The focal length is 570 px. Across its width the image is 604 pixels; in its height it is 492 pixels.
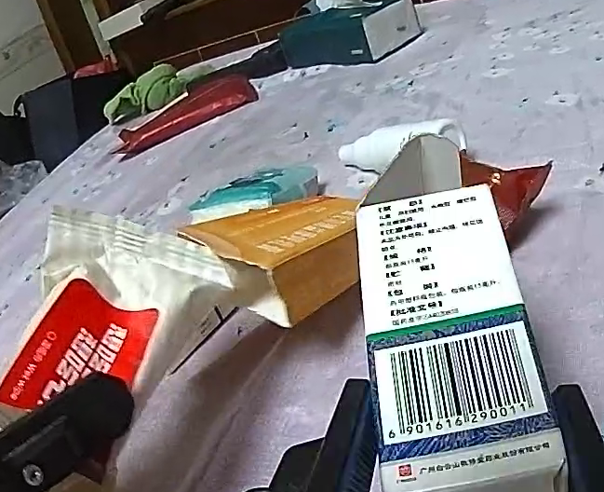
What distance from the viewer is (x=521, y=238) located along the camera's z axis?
0.804 feet

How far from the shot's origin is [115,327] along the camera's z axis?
17.7cm

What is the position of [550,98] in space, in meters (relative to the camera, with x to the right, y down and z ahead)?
(0.166, -0.103, 0.356)

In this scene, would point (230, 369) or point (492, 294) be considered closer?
point (492, 294)

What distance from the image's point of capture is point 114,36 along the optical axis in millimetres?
1451

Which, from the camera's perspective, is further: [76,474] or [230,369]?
[230,369]

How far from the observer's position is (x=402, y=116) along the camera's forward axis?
0.42 meters

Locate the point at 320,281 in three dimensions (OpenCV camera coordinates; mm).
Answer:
(7, 13, 214)

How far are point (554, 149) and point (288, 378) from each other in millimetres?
195

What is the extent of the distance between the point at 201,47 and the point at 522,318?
4.590 feet

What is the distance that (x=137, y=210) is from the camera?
0.47 meters

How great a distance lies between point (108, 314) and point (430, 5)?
0.69m

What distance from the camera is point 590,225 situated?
0.23 metres

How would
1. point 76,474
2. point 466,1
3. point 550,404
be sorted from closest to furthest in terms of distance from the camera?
point 550,404 < point 76,474 < point 466,1

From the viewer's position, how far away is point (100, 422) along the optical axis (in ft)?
0.47

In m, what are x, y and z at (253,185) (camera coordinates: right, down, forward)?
(-0.028, -0.033, 0.319)

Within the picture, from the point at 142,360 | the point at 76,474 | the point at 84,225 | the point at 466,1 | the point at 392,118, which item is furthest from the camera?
the point at 466,1

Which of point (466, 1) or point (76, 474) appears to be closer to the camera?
point (76, 474)

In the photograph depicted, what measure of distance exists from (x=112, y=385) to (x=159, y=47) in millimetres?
1444

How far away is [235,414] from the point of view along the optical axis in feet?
0.75

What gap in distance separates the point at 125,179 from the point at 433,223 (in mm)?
483

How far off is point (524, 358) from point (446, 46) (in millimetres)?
502

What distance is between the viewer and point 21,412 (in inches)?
5.79
